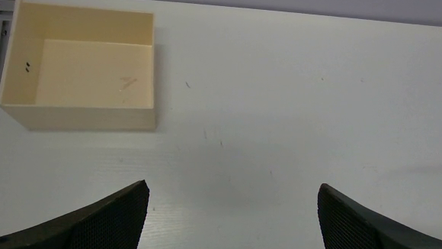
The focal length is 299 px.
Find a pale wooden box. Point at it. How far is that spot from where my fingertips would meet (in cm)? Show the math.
Where the fingertips would meet: at (230, 187), depth ≈ 14.9 cm
Pale wooden box: at (77, 66), depth ≈ 43.5 cm
Forward = object depth - fingertip depth = 43.5 - 14.9 = 28.6 cm
Right of the fingertips ≈ -23.7 cm
Down from the fingertips ≈ -14.2 cm
Straight-line distance = √(forward² + right² + down²) = √(28.6² + (-23.7)² + (-14.2)²) = 39.8 cm
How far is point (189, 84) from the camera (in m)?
0.468
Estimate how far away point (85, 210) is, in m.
0.105
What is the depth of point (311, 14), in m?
0.573
